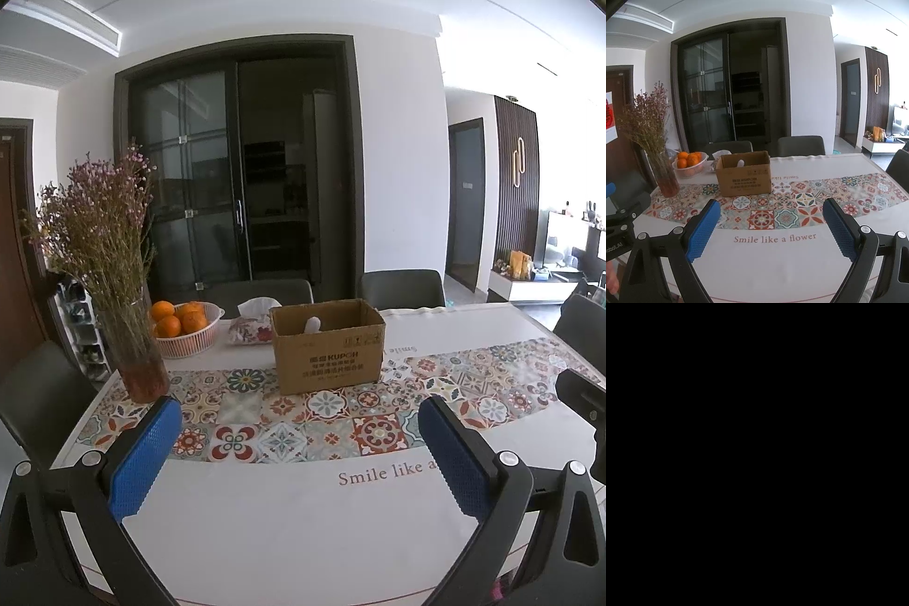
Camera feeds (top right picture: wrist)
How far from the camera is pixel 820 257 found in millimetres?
312

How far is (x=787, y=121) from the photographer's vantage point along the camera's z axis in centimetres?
170.3

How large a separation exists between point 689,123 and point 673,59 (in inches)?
40.35

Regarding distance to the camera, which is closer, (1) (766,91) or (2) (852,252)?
(2) (852,252)

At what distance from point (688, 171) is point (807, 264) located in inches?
31.11

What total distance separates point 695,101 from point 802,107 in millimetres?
1435

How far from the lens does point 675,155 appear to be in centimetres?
185.1

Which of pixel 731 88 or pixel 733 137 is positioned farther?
pixel 733 137

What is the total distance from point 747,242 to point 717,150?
752 millimetres

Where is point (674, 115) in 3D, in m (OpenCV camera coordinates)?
(-1.190, -0.518, 1.767)

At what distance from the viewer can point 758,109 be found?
2768 mm

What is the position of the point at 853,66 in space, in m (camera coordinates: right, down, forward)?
(2.186, -2.098, 2.409)

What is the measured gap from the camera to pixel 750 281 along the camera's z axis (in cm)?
27.5

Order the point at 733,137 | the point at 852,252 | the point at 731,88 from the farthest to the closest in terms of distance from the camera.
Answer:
the point at 733,137 > the point at 731,88 > the point at 852,252

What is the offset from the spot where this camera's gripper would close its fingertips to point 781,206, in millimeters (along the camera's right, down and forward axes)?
(81, 180, 425)

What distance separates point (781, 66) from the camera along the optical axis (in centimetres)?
163.3

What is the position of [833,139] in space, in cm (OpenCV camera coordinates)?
(101.7, -18.1, 173.8)

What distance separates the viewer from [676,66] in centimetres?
156.2

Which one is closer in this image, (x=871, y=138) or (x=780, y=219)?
(x=780, y=219)

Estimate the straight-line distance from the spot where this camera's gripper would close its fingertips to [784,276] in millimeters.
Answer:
339

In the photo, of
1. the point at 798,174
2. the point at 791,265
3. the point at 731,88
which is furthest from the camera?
the point at 731,88

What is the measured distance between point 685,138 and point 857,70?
12.051 feet

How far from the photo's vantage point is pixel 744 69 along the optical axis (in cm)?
176.7

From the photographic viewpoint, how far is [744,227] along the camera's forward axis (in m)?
0.47

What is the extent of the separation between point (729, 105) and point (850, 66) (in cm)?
310.1

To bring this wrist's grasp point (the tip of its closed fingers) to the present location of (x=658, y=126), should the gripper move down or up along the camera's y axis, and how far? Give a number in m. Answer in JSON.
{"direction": "up", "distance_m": 0.171}

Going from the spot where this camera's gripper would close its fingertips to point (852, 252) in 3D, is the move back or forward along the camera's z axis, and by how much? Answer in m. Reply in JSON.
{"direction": "back", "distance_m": 0.074}
